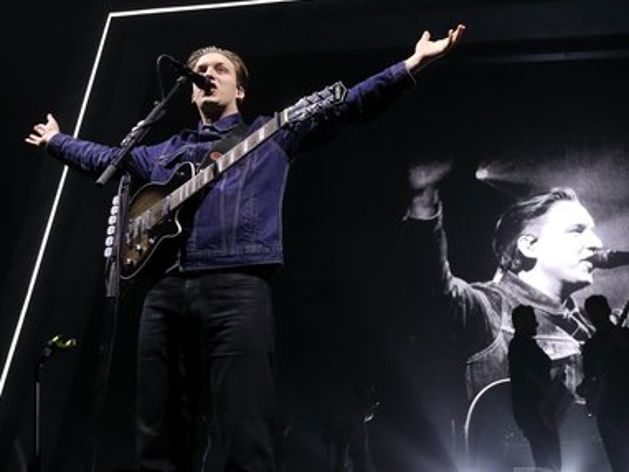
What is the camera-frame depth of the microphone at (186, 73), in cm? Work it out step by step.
Opposite edges: (159, 57), (212, 88)
Real size parallel to the image plane ≈ 24.4 cm
Size in the image = √((212 - 159)² + (88 - 57)²) = 61 px
Focal length ≈ 710 px
Distance = focal length × real size / size in the image = 710 × 24.4 / 61 = 284.0 cm
